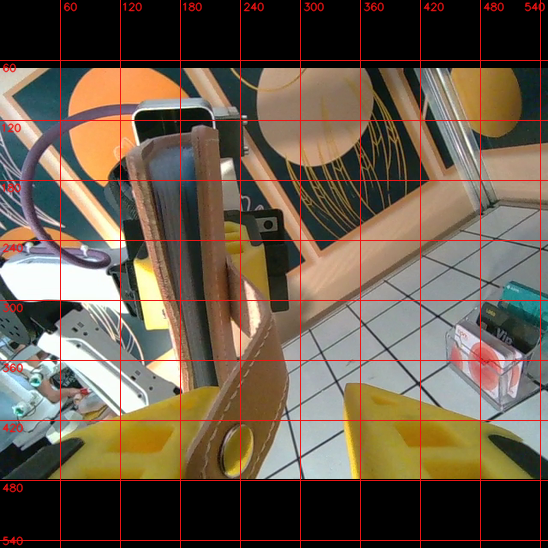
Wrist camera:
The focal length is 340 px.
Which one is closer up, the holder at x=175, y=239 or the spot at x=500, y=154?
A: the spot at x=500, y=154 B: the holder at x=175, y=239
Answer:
B
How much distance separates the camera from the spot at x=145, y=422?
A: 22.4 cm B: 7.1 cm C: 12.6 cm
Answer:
B
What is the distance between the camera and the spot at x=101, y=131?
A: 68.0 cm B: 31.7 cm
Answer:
A
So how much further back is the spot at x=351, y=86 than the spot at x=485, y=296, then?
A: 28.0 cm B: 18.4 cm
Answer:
B
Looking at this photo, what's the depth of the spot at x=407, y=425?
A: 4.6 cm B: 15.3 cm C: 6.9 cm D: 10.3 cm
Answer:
C
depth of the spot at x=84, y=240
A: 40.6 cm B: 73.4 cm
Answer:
B
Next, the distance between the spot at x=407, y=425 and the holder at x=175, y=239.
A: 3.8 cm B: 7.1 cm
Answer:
B
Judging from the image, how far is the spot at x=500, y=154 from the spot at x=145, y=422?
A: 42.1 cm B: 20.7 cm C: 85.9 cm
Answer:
C
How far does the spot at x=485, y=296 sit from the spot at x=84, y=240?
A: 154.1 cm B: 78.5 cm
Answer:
B
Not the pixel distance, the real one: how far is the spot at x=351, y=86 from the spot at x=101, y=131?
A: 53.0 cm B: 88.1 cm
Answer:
A
